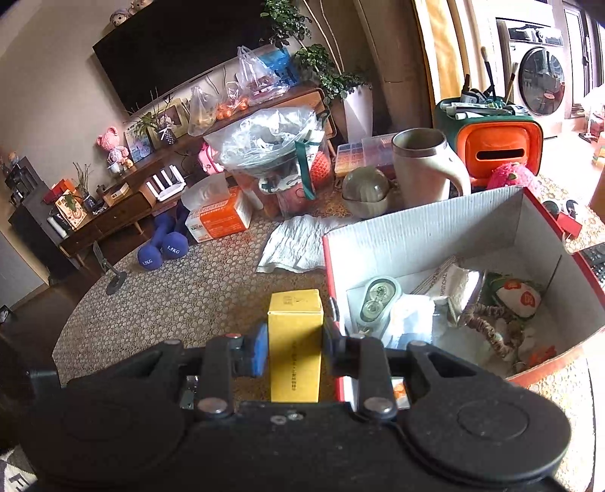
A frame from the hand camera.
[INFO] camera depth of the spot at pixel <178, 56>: 134.1 cm
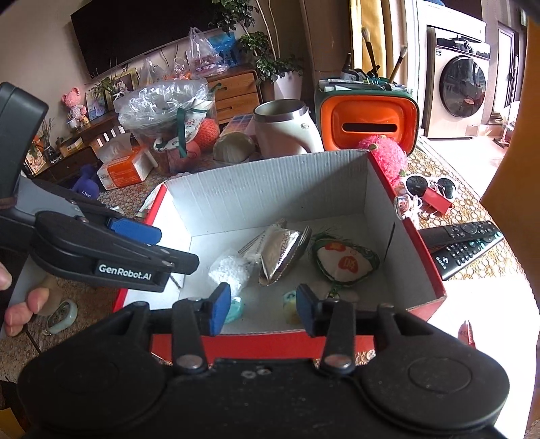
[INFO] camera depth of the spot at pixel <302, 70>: 145.5 cm
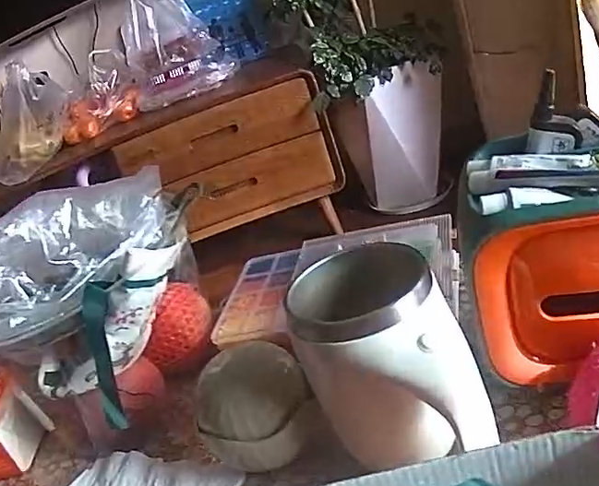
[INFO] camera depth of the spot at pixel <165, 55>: 170.6 cm
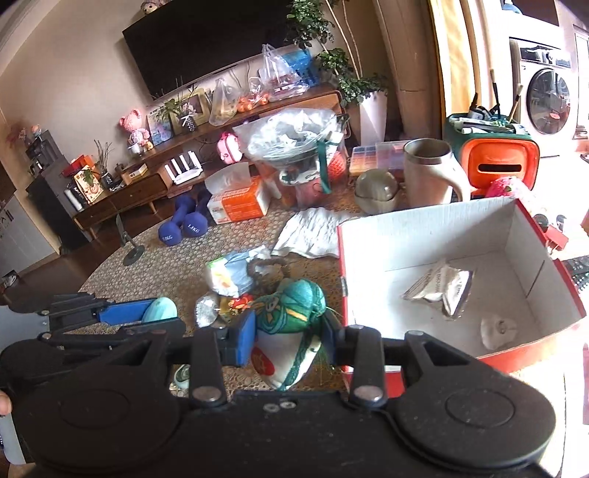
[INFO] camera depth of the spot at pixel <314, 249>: 49.3 cm
